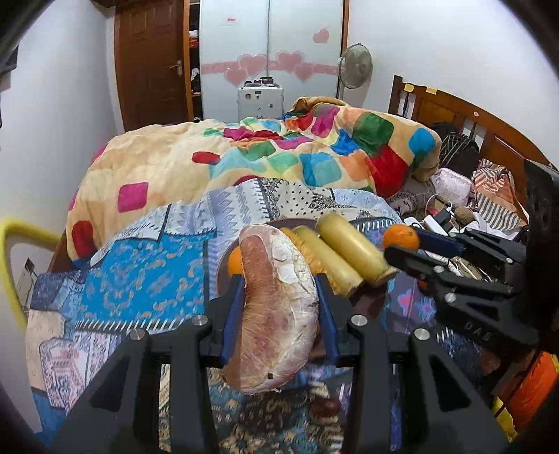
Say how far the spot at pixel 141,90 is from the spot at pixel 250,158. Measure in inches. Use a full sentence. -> In the real scene, the spot at pixel 141,90 and the spot at pixel 250,158 are separated by 90.3in, point to point.
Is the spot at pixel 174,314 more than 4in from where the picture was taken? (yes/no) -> Yes.
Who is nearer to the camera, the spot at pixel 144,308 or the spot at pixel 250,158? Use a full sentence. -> Between the spot at pixel 144,308 and the spot at pixel 250,158, the lens is nearest to the spot at pixel 144,308.
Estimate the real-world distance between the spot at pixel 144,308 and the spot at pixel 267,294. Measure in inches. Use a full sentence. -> The distance separating the spot at pixel 144,308 and the spot at pixel 267,294 is roughly 7.9in.
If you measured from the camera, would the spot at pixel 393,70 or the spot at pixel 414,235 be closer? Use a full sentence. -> When the spot at pixel 393,70 and the spot at pixel 414,235 are compared by distance to the camera, the closer is the spot at pixel 414,235.
